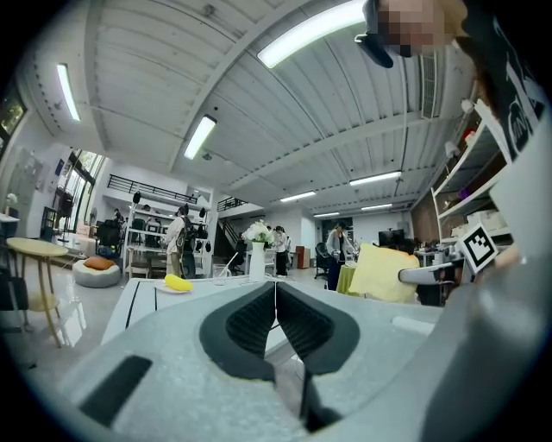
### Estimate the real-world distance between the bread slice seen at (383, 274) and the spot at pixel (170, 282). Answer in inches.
Roughly 27.8 in in a straight line.

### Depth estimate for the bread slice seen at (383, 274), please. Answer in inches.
It's about 8.0 in away.

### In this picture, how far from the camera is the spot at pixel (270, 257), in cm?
About 389.1 cm.

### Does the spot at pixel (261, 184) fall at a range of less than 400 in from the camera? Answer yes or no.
Yes.

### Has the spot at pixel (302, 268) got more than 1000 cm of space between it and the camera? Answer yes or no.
No.

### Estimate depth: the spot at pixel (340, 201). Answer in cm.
Looks like 506.7 cm.

